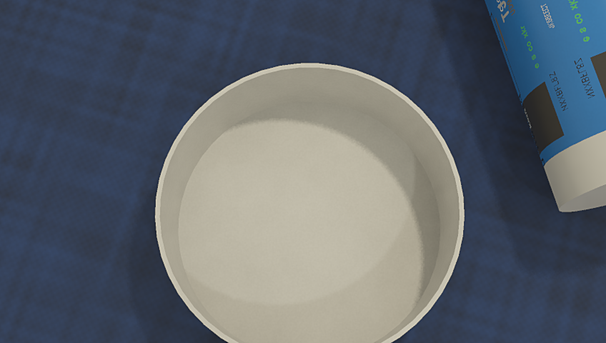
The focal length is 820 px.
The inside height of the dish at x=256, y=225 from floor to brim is 30 mm.
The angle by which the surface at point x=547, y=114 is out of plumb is 18°.
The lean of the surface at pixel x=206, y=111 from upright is 2°.
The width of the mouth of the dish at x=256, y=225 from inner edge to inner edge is 96 mm.
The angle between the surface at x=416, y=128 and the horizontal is 88°.
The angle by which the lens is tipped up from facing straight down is 15°.
